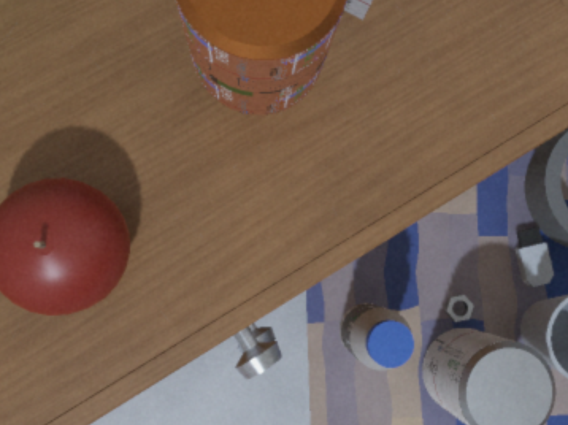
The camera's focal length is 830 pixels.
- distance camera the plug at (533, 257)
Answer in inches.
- 25.3in
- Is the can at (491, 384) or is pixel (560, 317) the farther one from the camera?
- pixel (560, 317)
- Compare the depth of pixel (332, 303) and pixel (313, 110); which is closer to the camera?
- pixel (313, 110)
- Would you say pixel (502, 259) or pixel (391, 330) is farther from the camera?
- pixel (502, 259)
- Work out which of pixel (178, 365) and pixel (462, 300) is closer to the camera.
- pixel (178, 365)
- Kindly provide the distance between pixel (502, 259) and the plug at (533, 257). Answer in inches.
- 1.0in
